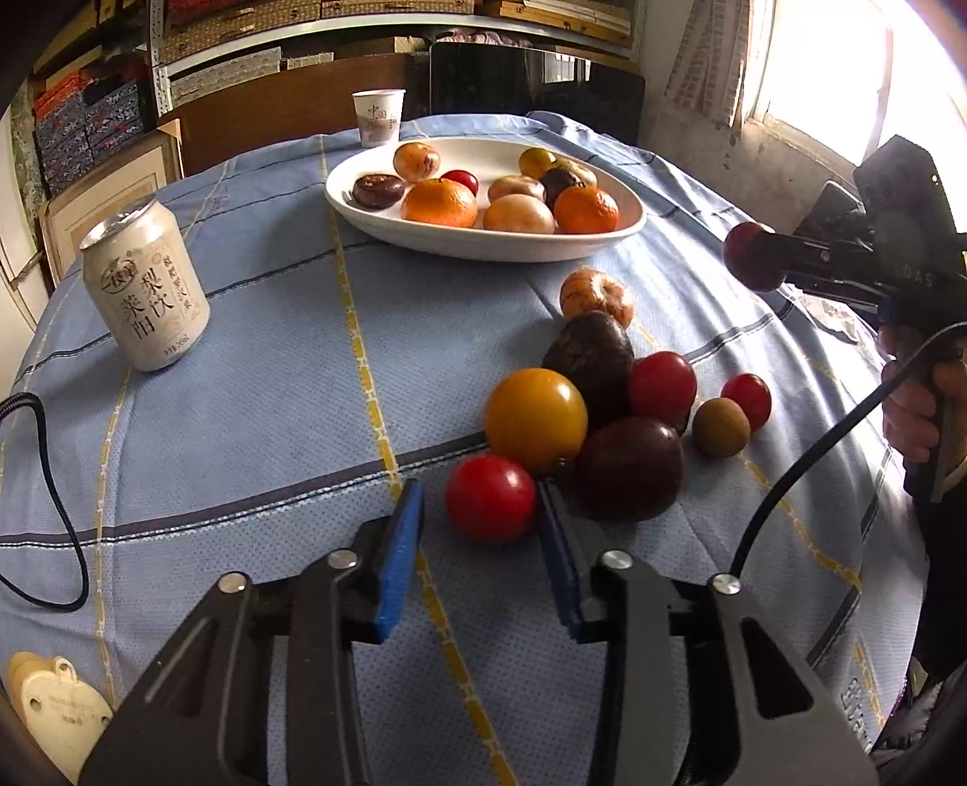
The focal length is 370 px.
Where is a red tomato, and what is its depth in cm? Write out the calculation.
Pixel: (491, 497)
Opposite edges: (447, 484), (534, 513)
Apparent span = √((534 − 447)² + (513 − 484)²) = 92 px
Physical span ≈ 2.8 cm
Distance from the camera = focal length × physical span / apparent span = 370 × 2.8 / 92 = 11.3 cm
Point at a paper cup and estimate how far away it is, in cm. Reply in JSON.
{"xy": [378, 107], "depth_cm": 36.4}
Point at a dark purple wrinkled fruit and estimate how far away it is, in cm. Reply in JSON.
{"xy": [629, 468], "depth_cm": 11.2}
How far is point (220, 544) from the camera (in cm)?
11.1
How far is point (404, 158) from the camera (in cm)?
27.1
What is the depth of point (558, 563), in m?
0.085
